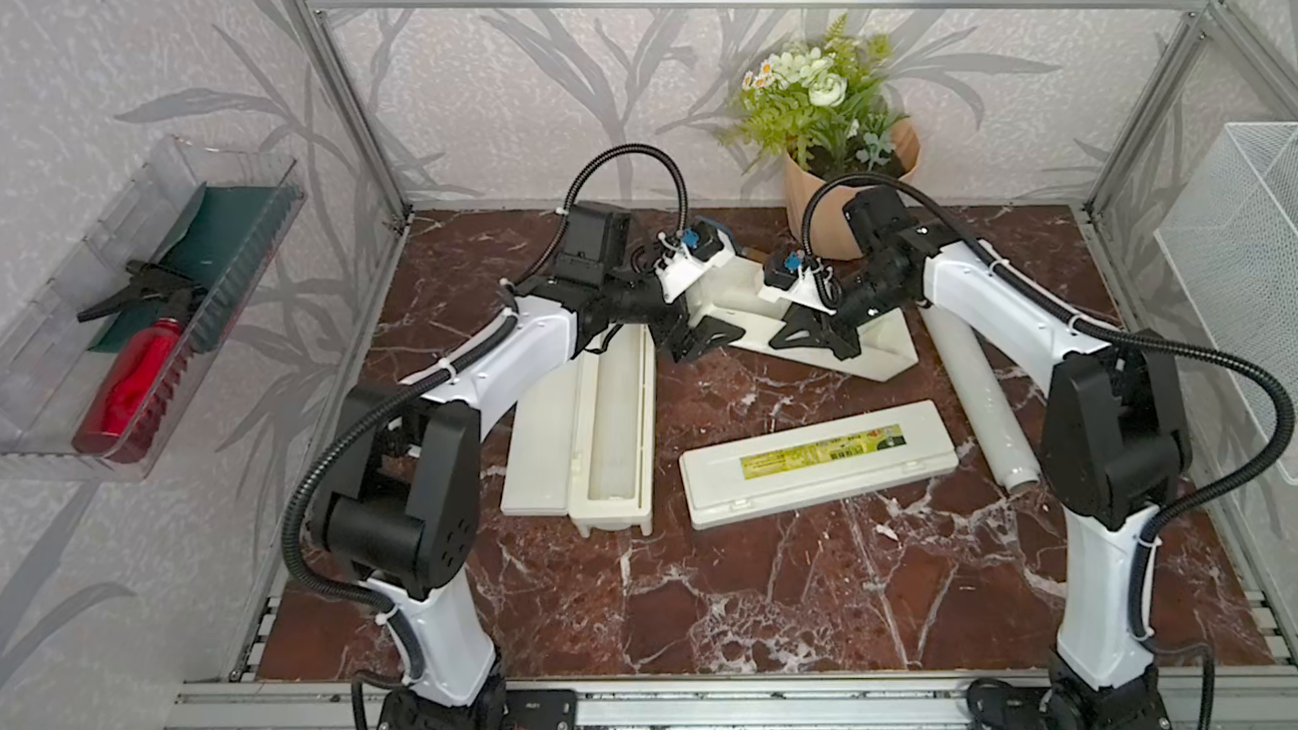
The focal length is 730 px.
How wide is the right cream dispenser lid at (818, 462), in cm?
9.2
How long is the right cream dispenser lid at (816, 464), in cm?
34.4
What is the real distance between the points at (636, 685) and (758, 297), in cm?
43.6
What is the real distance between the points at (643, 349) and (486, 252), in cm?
37.4
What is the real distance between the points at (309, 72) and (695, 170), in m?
0.577
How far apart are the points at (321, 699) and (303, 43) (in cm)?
80.1
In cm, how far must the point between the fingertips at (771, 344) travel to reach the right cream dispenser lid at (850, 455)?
17.5
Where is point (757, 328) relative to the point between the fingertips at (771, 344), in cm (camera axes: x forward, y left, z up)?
-3.2, 1.9, 2.2
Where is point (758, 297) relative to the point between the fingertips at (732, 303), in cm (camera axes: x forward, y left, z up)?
-7.9, -2.7, 1.0
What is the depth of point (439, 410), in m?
0.509
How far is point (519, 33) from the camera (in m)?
1.026
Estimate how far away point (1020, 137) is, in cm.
117.9
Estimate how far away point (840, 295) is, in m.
0.817
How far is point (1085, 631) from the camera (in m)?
0.634
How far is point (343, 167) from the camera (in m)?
1.119
